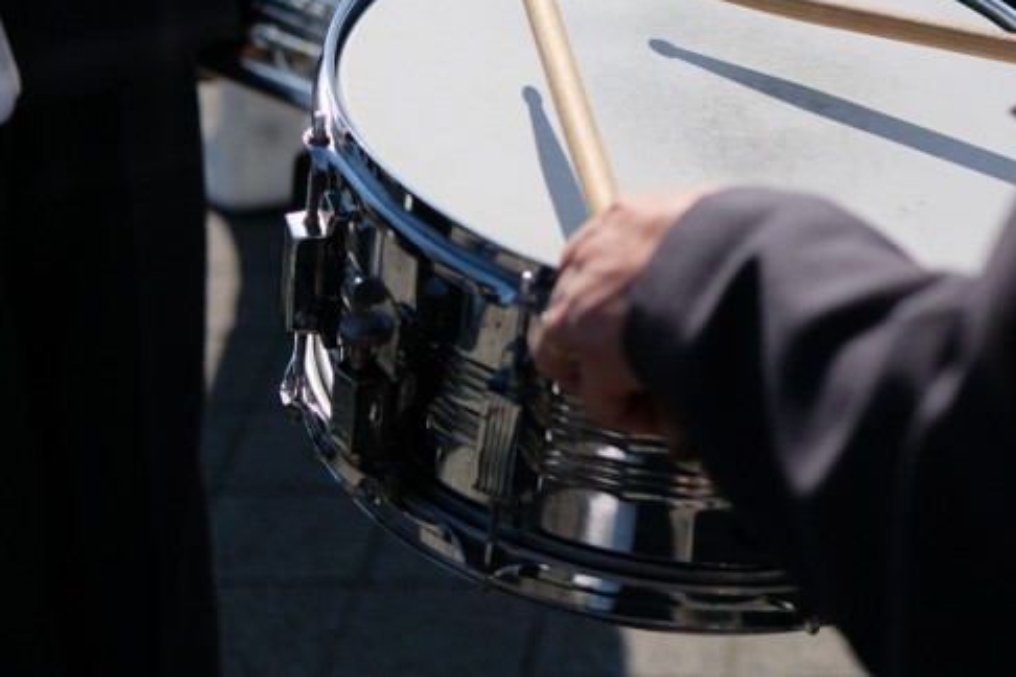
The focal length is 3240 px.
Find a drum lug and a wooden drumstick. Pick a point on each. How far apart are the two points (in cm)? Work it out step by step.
Drum lug: at (500, 431), depth ≈ 141.8 cm
Wooden drumstick: at (870, 19), depth ≈ 154.4 cm
Gap in the image plane ≈ 24.4 cm
Depth gap = 154.4 - 141.8 = 12.6 cm
Total distance = √(gap in the image plane² + depth gap²) = √(24.4² + 12.6²) = 27.5 cm
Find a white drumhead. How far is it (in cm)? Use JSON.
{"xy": [684, 86], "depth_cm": 152.8}
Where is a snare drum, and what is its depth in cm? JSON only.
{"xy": [509, 212], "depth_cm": 141.6}
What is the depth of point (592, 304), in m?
1.236
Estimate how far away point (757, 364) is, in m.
1.176
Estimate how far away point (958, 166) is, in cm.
146.9
